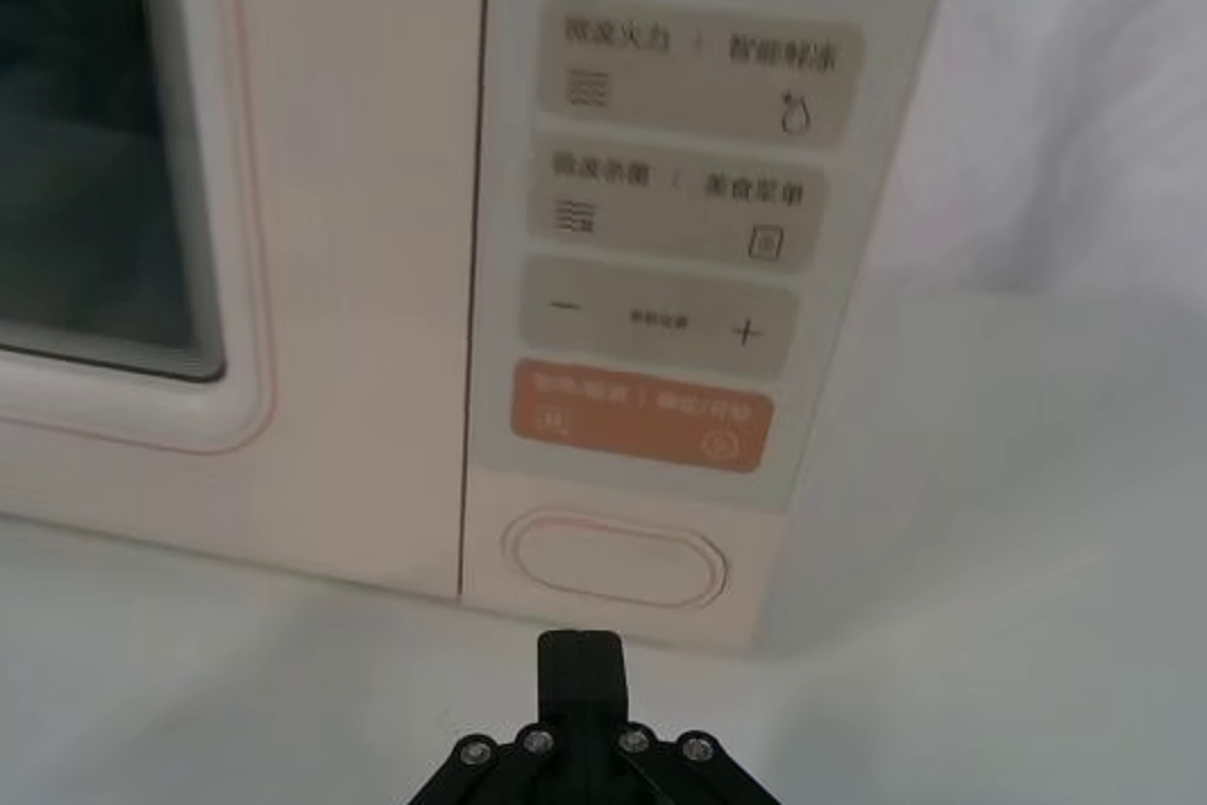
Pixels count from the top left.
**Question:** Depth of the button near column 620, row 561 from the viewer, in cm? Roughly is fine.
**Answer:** Its depth is about 23 centimetres.

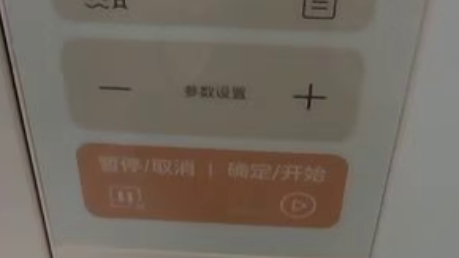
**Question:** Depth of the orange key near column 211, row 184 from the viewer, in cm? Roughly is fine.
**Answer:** Its depth is about 14 centimetres.

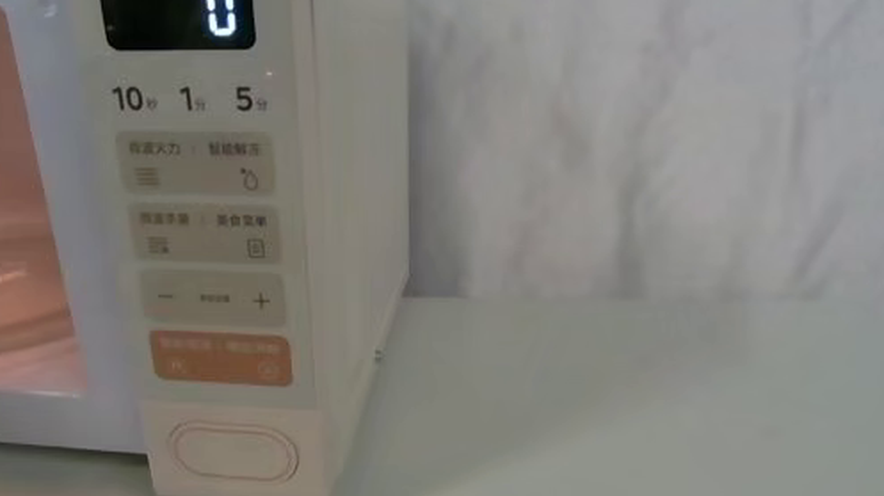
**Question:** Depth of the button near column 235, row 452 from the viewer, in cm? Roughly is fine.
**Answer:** Its depth is about 30 centimetres.

